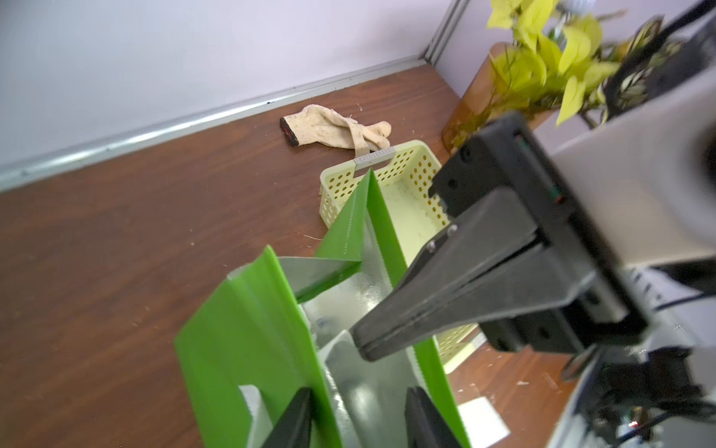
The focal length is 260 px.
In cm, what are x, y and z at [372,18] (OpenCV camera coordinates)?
(2.9, -38.0, 54.8)

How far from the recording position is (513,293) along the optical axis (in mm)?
95

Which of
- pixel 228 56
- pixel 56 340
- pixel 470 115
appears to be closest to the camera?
pixel 56 340

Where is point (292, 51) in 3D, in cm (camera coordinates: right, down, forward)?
(-11.8, -29.0, 49.1)

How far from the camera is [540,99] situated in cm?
45.9

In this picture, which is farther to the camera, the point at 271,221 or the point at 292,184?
the point at 292,184

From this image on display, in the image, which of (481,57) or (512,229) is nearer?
(512,229)

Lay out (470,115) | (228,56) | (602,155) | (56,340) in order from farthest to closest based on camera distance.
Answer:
(470,115) > (228,56) > (56,340) > (602,155)

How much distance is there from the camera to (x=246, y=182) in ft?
1.401

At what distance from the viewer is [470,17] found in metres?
0.657

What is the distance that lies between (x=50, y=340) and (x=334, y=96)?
0.560 metres

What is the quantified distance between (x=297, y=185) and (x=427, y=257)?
14.61 inches

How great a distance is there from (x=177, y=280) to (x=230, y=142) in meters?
0.232

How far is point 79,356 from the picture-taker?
0.886 ft

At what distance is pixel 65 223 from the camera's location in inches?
12.85

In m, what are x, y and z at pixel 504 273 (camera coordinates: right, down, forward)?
(0.055, 0.018, 0.097)

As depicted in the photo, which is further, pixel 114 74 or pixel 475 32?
pixel 475 32

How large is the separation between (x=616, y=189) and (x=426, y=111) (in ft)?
1.994

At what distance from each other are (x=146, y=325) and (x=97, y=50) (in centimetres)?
31.4

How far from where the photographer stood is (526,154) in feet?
0.364

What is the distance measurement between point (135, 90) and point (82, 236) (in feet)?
0.657

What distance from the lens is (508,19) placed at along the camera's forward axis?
1.243ft

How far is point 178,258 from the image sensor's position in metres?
0.345
